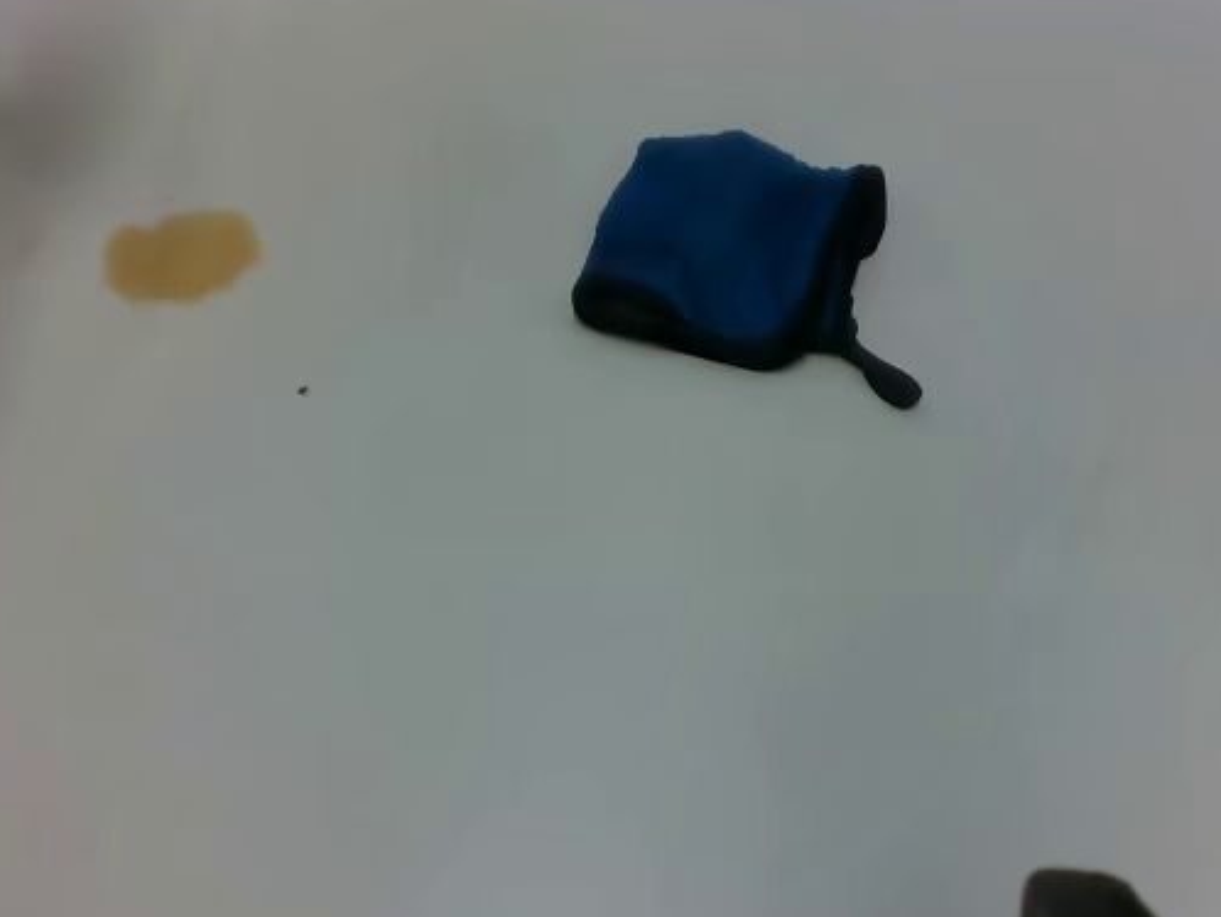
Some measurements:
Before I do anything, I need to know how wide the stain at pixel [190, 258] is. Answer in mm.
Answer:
64
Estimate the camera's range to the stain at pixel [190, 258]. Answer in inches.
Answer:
25.1
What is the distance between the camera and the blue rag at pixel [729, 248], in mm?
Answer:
624
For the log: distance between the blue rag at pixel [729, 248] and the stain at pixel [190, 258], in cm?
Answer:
22.9
